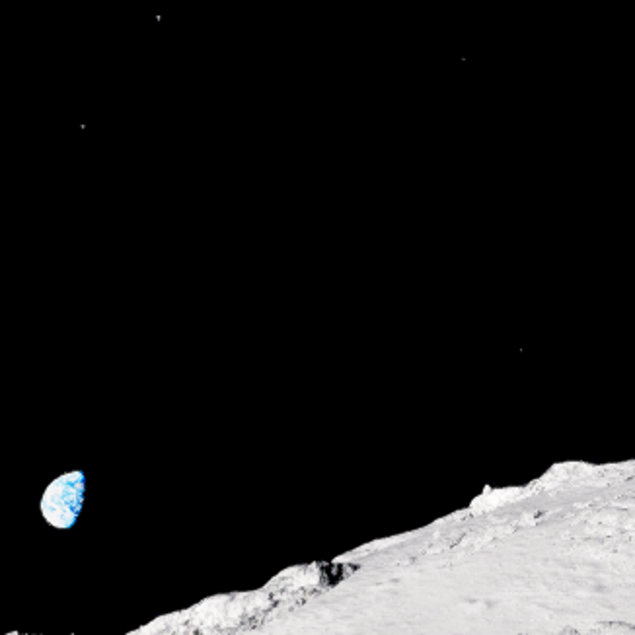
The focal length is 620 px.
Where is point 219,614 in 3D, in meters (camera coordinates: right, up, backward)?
(-5.51, -16.95, -33.21)

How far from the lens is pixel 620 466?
42.2 meters

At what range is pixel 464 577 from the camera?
29.3 metres

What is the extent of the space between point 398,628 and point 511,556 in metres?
8.06

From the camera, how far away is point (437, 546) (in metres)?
35.5

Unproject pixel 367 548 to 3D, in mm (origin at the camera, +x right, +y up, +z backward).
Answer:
(3987, -18648, -46669)

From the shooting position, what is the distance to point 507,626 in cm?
2219

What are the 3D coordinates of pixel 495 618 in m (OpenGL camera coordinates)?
(7.37, -12.56, -23.23)

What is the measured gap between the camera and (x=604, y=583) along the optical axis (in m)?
23.2

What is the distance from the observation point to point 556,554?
28057 mm

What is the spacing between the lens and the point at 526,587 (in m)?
25.3

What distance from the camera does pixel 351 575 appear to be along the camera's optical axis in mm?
37608

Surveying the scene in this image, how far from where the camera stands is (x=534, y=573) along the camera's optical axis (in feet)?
87.1
